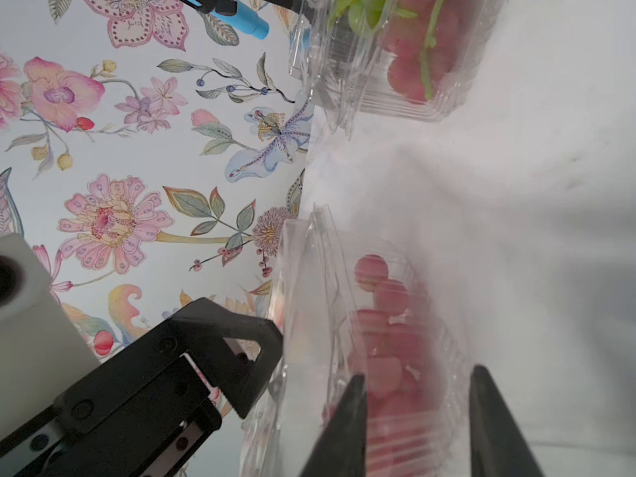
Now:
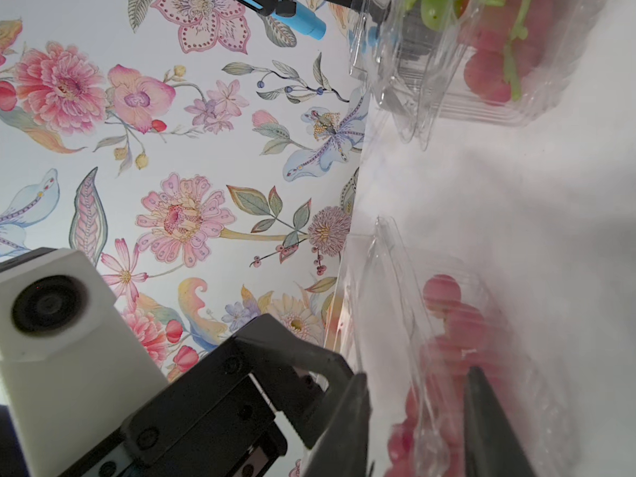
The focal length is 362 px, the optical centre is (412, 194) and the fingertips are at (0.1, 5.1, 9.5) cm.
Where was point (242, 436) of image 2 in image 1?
[177, 410]
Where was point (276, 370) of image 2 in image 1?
[211, 346]
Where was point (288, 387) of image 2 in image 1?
[222, 362]
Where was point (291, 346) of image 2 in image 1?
[226, 319]
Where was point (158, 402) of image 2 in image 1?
[91, 379]
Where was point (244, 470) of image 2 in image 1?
[178, 442]
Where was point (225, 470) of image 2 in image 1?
[159, 441]
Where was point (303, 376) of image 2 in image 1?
[238, 353]
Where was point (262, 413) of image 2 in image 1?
[197, 390]
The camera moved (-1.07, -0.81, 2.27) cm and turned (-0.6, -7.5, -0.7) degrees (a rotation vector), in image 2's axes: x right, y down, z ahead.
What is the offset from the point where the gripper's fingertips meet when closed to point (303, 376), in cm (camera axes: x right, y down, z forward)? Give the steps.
Same point in image 1: (238, 353)
Lens distortion: small
Corrected for the turn = (238, 353) rotated by (0.6, 7.5, 0.7) degrees = (292, 339)
Parallax in y = 339 - 376 = -37 px
Pixels from centre = 339 - 194 = 145 px
Depth = (focal length × move down - pixels from centre × move ahead) / parallax = (362 × (-0.81) - 145 × 2.27) / (-37) = (-293.22 - 329.15) / (-37) = -622.37 / (-37) = 16.8 cm
Right of the camera ≈ -5.1 cm
Down from the camera ≈ 7.9 cm
From the fingertips = (right, down, depth) - fingertips = (-5.1, 7.9, 16.8) - (0.1, 5.1, 9.5) = (-5.2, 2.8, 7.3) cm
If I closed now, would that point be between the fingertips? no
